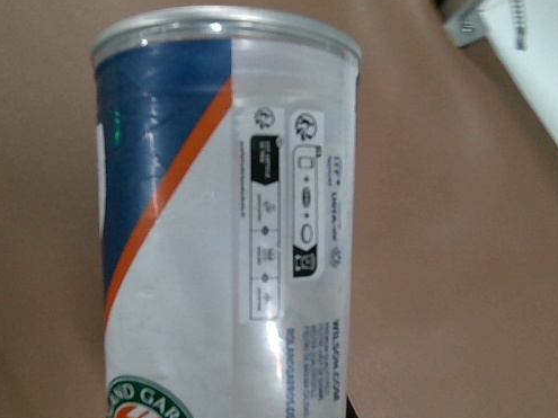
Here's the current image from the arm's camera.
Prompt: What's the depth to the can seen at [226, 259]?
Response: Approx. 9.3 centimetres.

